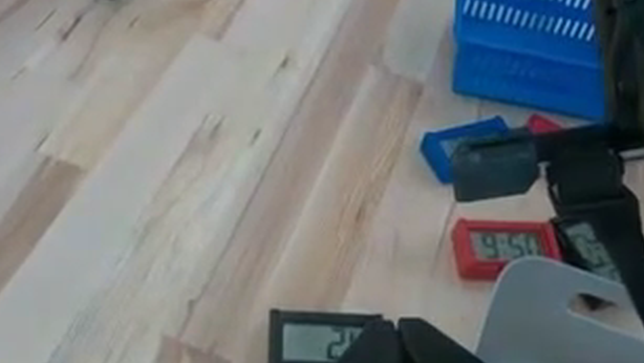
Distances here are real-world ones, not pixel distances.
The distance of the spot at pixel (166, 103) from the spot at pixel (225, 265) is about 0.138 m.
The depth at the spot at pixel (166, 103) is 0.478 m.
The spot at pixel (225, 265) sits 0.401 m from the camera.
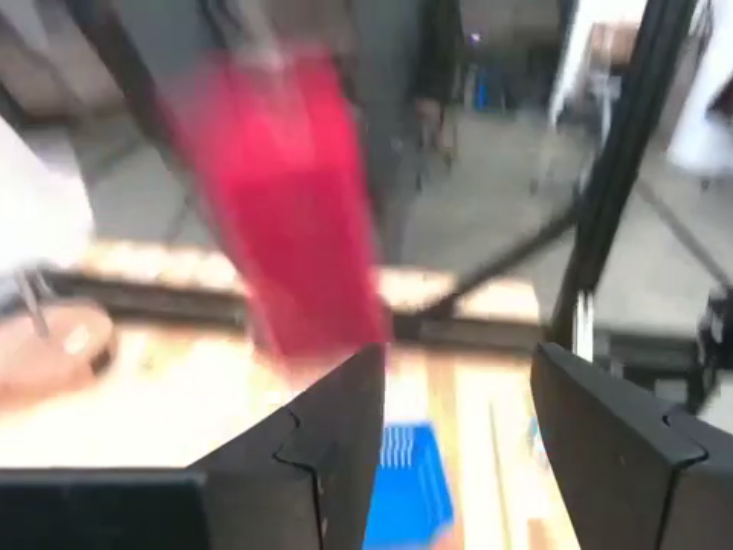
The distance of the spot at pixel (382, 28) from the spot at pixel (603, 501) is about 0.112 m.
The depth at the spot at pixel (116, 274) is 0.777 m.
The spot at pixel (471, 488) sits 0.494 m from the camera.
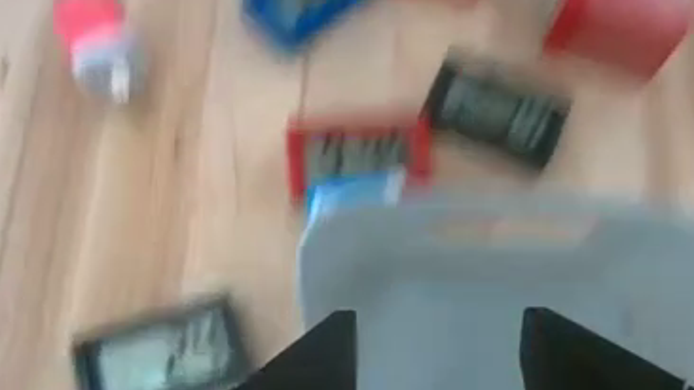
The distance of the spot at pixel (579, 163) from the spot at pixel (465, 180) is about 0.056 m.
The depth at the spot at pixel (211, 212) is 0.275 m.
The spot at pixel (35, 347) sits 0.252 m from the camera.
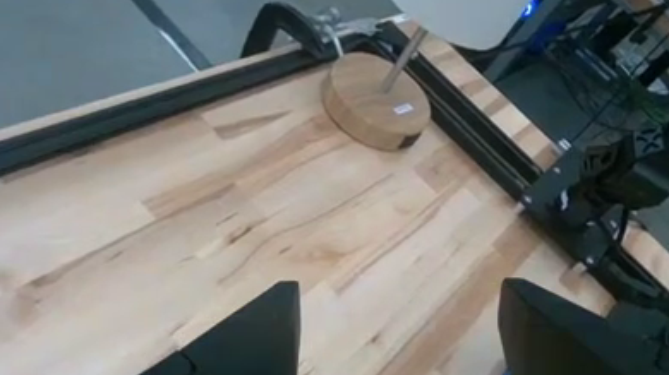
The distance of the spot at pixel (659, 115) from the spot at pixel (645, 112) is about 0.063 m.
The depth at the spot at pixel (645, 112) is 2.584 m.
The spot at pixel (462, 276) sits 0.610 m from the camera.
